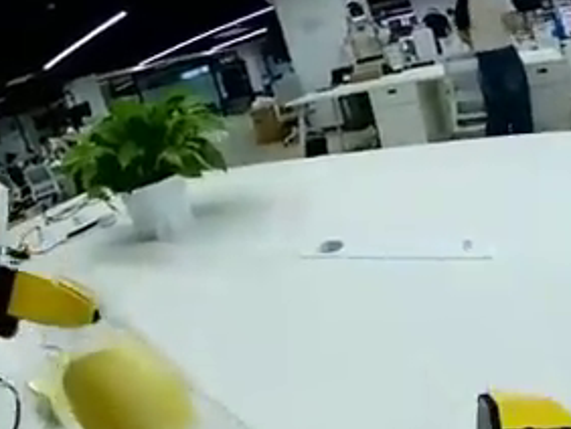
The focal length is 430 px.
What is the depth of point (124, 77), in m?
5.549
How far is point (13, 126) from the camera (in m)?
5.333
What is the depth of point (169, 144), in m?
0.889
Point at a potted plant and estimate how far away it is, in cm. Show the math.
Pixel: (146, 146)
Edges: (122, 195), (194, 100)
Apparent size = √((194 − 122)² + (195 − 100)²) = 119 px
Actual size ≈ 26.3 cm
Distance = focal length × actual size ÷ apparent size = 430 × 26.3 ÷ 119 = 95.0 cm
